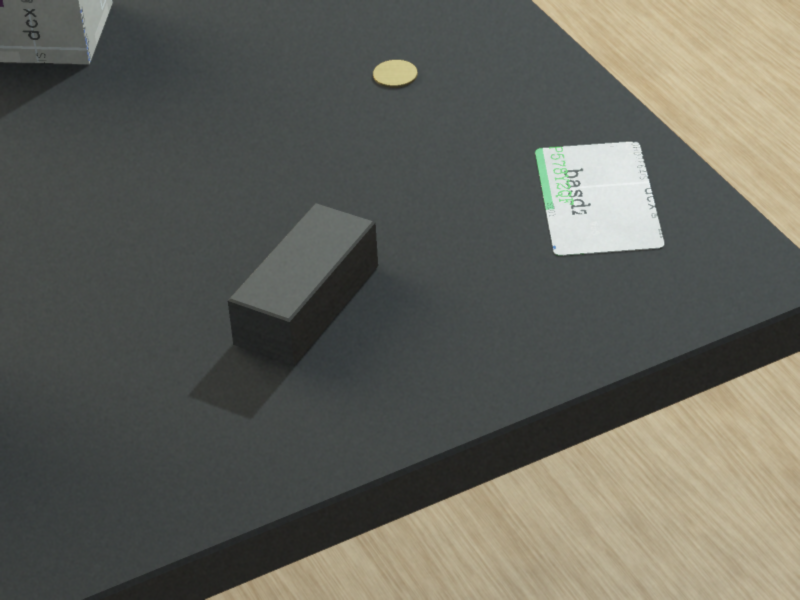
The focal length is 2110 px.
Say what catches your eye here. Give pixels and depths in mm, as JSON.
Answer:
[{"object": "block", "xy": [303, 284], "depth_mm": 971}]

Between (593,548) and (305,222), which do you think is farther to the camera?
(593,548)

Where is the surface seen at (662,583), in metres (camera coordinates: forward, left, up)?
(1.868, -0.233, -0.251)

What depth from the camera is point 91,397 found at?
963 millimetres

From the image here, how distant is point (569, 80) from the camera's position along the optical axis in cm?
113.5

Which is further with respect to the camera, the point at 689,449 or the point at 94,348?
the point at 689,449

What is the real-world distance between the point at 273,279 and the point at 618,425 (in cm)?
17.3

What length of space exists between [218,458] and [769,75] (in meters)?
1.627

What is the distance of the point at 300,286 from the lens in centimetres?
97.0

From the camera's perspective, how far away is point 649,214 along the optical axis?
1044 millimetres

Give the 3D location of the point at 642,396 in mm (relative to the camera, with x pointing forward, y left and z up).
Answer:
(969, -112, -44)

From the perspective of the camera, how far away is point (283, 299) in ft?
3.163

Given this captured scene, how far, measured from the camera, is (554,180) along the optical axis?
1068mm

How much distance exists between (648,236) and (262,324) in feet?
0.659

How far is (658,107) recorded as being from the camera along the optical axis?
2403 mm

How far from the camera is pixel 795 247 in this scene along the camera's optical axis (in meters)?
1.022

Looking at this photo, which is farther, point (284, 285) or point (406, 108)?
point (406, 108)

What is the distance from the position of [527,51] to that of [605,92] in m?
0.057
